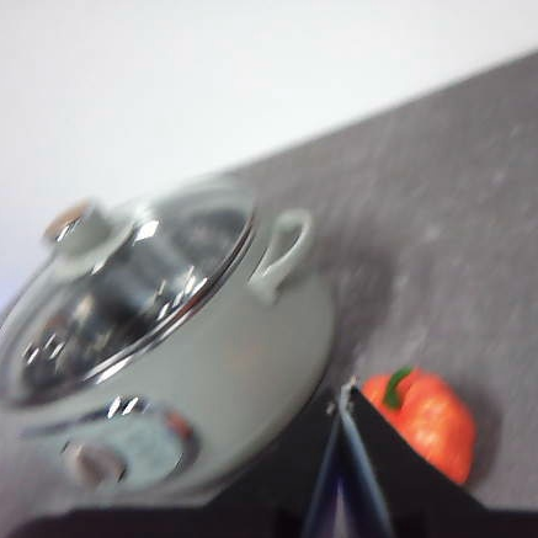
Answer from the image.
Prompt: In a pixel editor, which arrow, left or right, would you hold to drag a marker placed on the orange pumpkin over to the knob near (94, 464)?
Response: left

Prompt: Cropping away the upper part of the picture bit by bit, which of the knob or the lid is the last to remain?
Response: the knob

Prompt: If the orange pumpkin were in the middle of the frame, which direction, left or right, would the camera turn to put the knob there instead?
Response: left

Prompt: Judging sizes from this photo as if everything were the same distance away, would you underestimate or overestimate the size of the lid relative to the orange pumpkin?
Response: underestimate

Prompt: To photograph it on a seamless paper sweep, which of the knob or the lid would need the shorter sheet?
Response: the knob

